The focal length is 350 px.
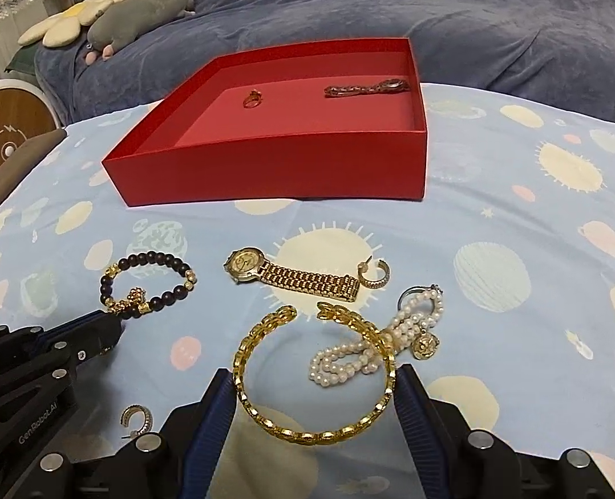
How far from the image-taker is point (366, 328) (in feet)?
0.456

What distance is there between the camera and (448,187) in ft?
0.739

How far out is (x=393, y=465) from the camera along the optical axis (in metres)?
0.119

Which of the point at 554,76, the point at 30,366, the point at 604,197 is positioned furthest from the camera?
the point at 554,76

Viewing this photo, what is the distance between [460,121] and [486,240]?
0.153 meters

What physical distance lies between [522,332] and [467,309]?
0.032 m

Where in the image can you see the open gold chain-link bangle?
[311, 372]

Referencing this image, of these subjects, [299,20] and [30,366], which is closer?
[30,366]

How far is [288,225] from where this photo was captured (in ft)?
0.731

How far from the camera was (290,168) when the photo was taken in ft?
0.722

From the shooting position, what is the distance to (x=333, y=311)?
0.149 metres

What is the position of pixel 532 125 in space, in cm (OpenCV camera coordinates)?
(21.9, -12.8, 27.9)

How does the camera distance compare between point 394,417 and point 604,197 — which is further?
point 604,197

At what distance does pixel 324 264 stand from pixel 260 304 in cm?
4.2

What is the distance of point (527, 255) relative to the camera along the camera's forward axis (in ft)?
0.586

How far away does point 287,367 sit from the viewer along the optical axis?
15.8 cm

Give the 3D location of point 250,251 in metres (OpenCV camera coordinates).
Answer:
(-0.034, 0.001, 0.206)

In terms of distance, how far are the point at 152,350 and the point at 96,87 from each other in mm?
1148

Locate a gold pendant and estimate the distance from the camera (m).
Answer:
(425, 346), 0.150 m
